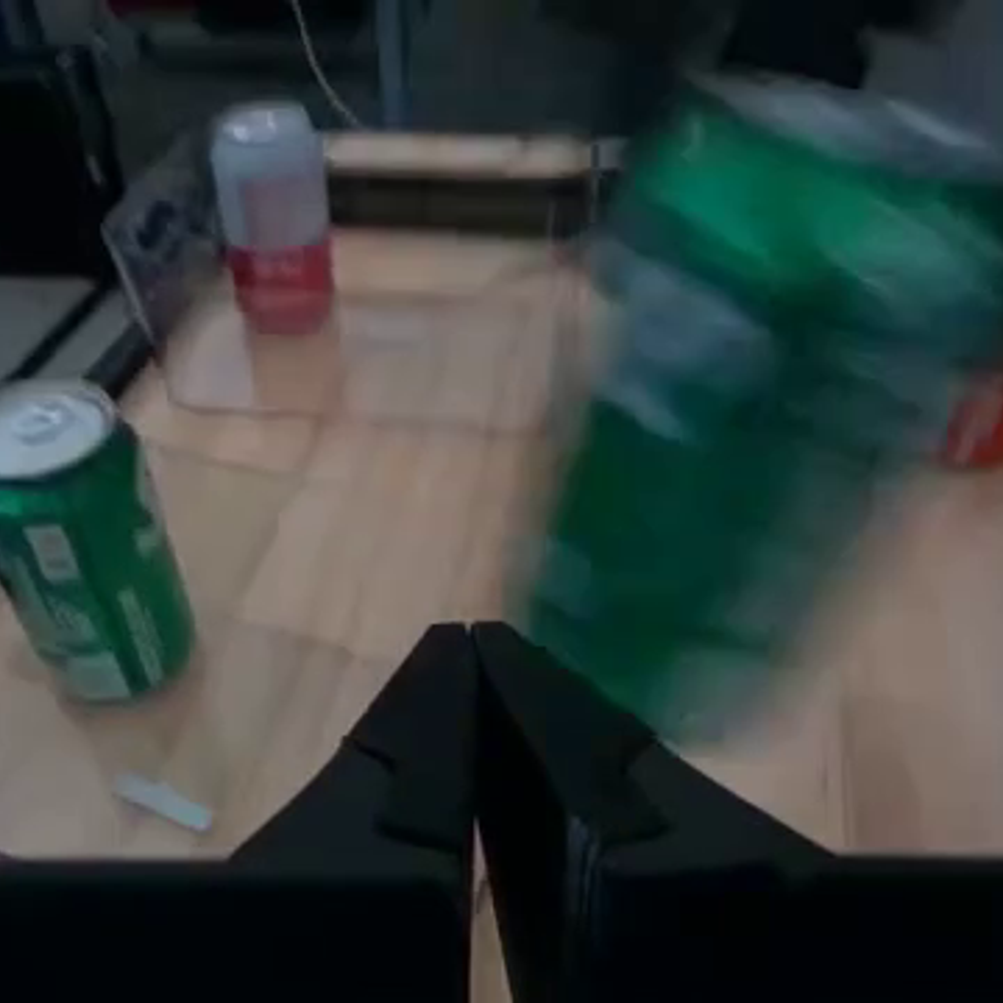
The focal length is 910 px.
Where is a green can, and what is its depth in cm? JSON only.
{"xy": [62, 497], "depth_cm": 29.5}
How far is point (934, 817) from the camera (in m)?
0.318
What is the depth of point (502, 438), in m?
0.494
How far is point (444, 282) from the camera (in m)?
0.623
